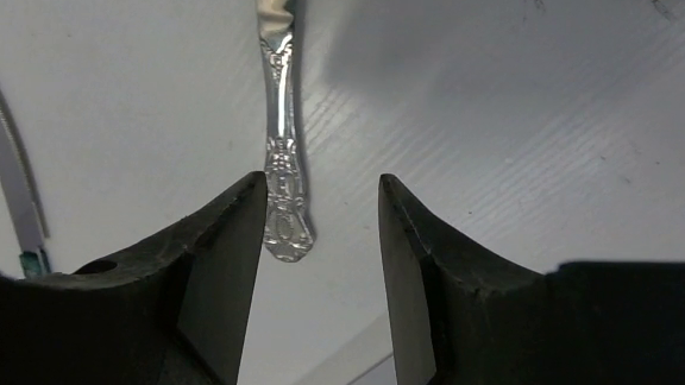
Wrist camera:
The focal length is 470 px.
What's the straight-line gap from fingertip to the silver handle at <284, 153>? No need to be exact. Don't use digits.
Two inches.
